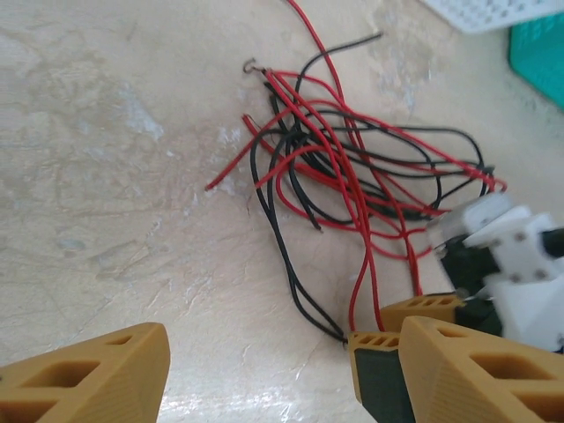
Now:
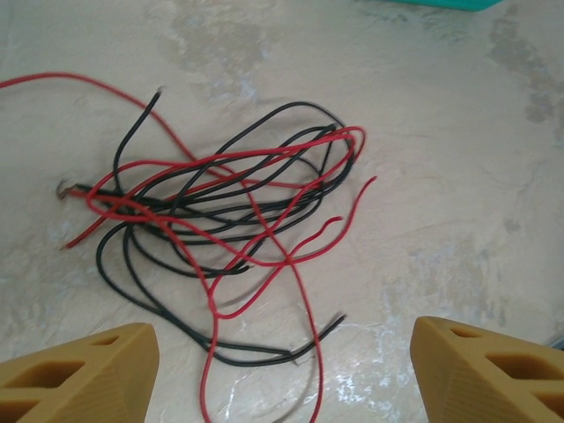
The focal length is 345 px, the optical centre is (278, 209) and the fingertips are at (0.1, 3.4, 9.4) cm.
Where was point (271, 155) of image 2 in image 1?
[424, 162]
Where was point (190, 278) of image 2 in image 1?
[314, 232]
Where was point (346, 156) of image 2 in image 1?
[474, 200]
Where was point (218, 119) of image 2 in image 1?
[380, 110]
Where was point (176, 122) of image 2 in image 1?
[349, 94]
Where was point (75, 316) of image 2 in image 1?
[213, 218]
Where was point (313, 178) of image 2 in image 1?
[433, 201]
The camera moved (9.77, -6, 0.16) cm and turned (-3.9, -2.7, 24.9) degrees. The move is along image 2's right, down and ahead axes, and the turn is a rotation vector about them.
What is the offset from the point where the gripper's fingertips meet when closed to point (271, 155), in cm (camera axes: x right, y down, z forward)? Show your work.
In image 1: (424, 162)
Lens distortion: small
Without the rotation = (424, 162) rotated by (3.9, 2.7, -24.9) degrees = (406, 74)
Disparity in x = 406 - 271 = 135 px
Pixels from centre = 406 - 278 = 128 px
Depth = (focal length × move right - pixels from centre × move ahead) / disparity = (345 × 9.77 - 128 × 0.16) / 135 = (3370.65 - 20.48) / 135 = 3350.17 / 135 = 24.8 cm
Right of the camera = (x - centre x) × depth / focal length = (271 - 278) × 24.8 / 345 = -0.5 cm
Down from the camera = (y - centre y) × depth / focal length = (155 - 209) × 24.8 / 345 = -3.9 cm
From the fingertips = (right, down, depth) - fingertips = (-0.5, -3.9, 24.8) - (0.1, 3.4, 9.4) = (-0.6, -7.3, 15.4) cm
If I closed now, would that point be between the fingertips? no
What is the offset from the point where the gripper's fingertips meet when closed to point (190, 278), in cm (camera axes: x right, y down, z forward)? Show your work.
In image 1: (314, 232)
Lens distortion: small
Without the rotation = (314, 232) rotated by (3.9, 2.7, -24.9) degrees = (331, 188)
Disparity in x = 331 - 190 = 141 px
Pixels from centre = 331 - 278 = 53 px
Depth = (focal length × move right - pixels from centre × move ahead) / disparity = (345 × 9.77 - 53 × 0.16) / 141 = (3370.65 - 8.48) / 141 = 3362.17 / 141 = 23.8 cm
Right of the camera = (x - centre x) × depth / focal length = (190 - 278) × 23.8 / 345 = -6.1 cm
Down from the camera = (y - centre y) × depth / focal length = (278 - 209) × 23.8 / 345 = 4.8 cm
From the fingertips = (right, down, depth) - fingertips = (-6.1, 4.8, 23.8) - (0.1, 3.4, 9.4) = (-6.2, 1.4, 14.4) cm
If I closed now, would that point be between the fingertips? no
